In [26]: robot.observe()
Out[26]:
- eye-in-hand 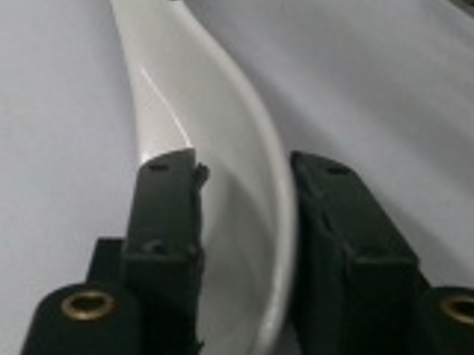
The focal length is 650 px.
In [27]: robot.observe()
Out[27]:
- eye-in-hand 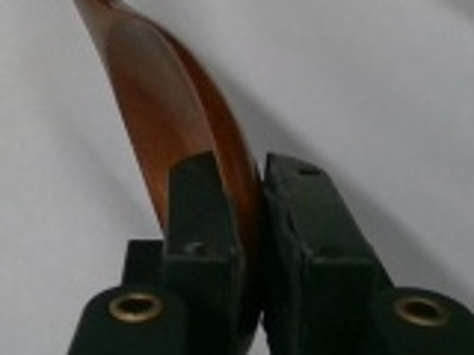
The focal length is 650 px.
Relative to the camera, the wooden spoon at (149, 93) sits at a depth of 13.2 cm.
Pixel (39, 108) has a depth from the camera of 17.2 cm.
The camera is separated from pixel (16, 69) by 17.8 cm.
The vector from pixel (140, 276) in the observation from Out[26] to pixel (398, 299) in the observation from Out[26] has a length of 2.8 cm.
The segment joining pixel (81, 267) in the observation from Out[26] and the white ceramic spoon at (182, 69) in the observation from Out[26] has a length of 4.1 cm.
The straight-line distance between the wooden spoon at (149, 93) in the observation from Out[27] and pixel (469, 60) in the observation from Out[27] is 8.5 cm.
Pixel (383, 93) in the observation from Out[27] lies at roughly 16.5 cm from the camera.
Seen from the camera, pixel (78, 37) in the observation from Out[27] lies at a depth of 18.1 cm.
